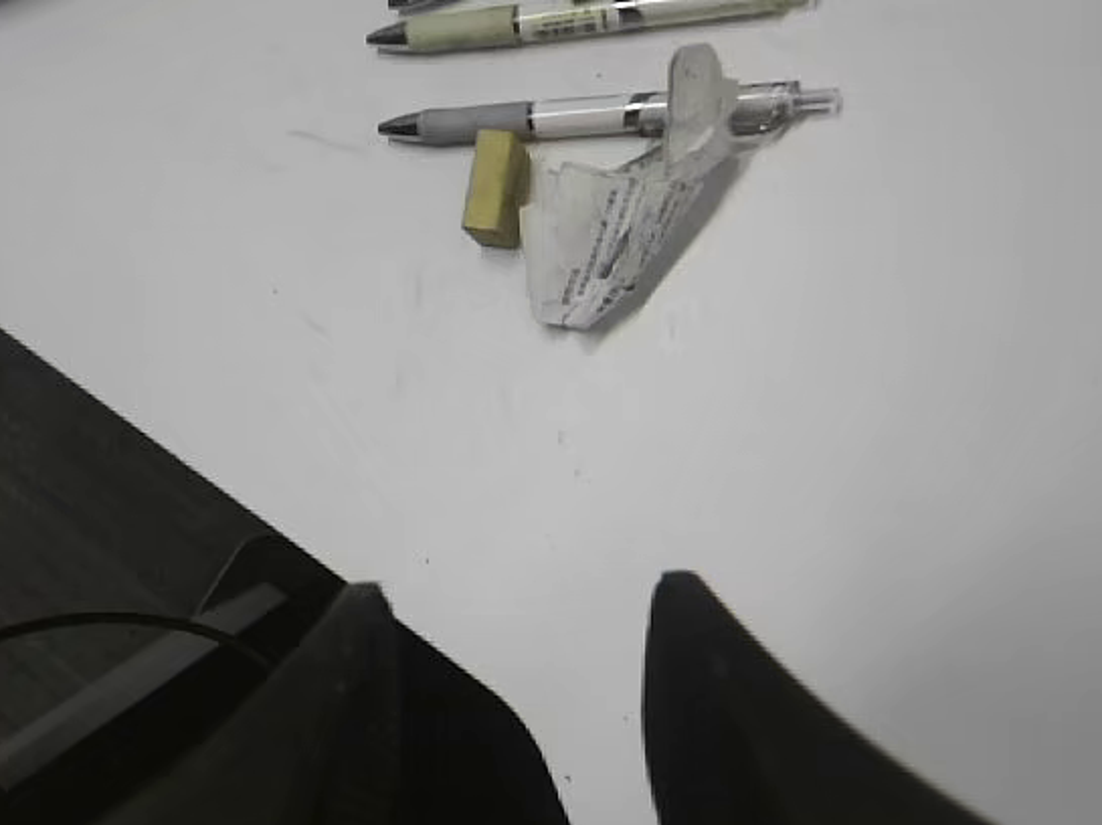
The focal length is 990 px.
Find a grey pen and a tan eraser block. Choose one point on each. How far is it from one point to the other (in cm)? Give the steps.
Grey pen: pixel (567, 116), depth ≈ 31.2 cm
Tan eraser block: pixel (496, 187), depth ≈ 29.8 cm
Gap in the image plane ≈ 3.4 cm
Depth gap = 31.2 - 29.8 = 1.4 cm
Total distance = √(gap in the image plane² + depth gap²) = √(3.4² + 1.4²) = 3.7 cm
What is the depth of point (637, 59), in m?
0.313
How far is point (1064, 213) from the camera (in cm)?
27.5
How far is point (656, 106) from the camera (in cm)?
30.5
